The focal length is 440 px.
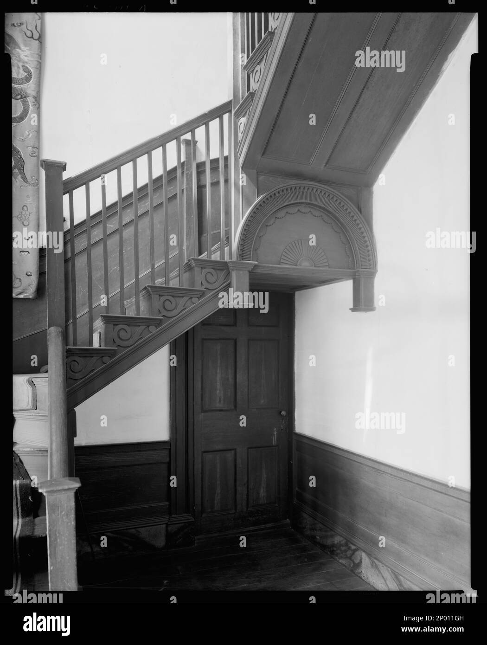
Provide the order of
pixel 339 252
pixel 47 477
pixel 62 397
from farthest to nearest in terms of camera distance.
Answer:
1. pixel 339 252
2. pixel 47 477
3. pixel 62 397

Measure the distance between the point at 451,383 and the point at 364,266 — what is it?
0.99m

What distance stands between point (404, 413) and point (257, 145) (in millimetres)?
1937

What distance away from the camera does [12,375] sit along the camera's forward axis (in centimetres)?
250

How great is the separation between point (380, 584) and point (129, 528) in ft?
6.32

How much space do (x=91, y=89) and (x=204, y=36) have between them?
118 cm

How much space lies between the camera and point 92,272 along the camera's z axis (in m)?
3.57

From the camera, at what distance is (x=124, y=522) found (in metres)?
3.54

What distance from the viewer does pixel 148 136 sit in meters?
3.79

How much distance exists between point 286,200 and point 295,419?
82.1 inches

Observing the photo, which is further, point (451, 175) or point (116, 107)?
point (116, 107)

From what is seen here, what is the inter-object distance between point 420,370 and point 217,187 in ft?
7.65

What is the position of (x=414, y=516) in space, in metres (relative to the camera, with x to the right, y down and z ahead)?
(1.04, 1.18, 2.66)

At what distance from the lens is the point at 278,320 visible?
4129 mm

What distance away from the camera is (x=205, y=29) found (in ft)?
13.1

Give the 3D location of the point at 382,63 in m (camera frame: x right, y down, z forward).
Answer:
(0.81, -1.52, 2.57)

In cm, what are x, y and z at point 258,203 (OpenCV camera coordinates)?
(9, -76, 280)

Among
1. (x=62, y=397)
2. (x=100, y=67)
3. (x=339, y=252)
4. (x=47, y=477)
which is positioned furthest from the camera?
(x=100, y=67)

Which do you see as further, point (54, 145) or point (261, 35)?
point (54, 145)

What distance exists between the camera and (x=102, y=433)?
3545 mm

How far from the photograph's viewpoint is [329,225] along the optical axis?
300cm

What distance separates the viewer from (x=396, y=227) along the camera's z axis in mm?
2885

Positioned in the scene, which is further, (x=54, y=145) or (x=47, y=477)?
(x=54, y=145)
